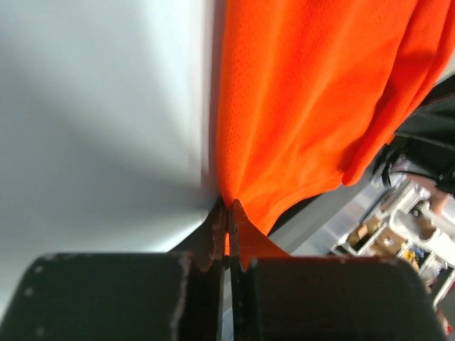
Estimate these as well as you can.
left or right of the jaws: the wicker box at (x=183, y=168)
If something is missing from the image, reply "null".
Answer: null
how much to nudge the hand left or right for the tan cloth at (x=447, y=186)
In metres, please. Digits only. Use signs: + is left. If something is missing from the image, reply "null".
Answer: null
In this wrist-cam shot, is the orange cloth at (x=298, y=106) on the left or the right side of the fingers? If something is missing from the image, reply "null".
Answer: right
